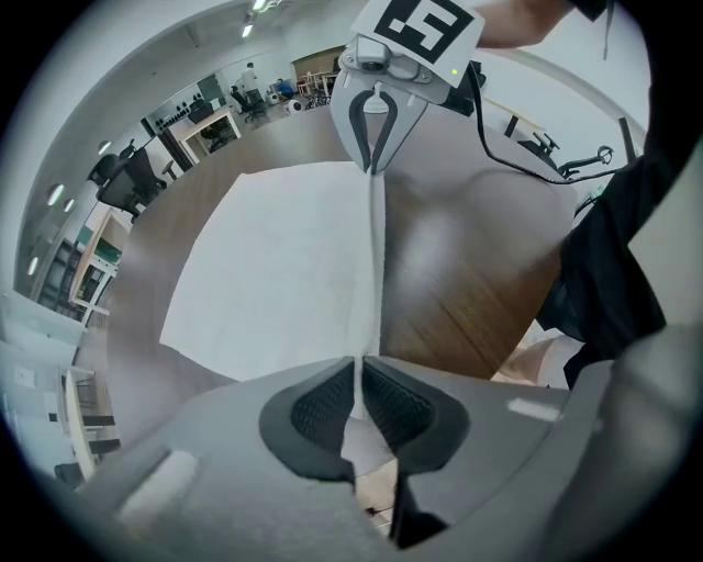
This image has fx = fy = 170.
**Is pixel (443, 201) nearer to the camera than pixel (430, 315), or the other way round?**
pixel (430, 315)

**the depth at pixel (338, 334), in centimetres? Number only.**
13.4

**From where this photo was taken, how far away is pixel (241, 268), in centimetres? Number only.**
16.0

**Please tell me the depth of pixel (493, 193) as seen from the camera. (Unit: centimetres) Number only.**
18.9

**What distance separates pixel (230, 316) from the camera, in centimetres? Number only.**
14.7

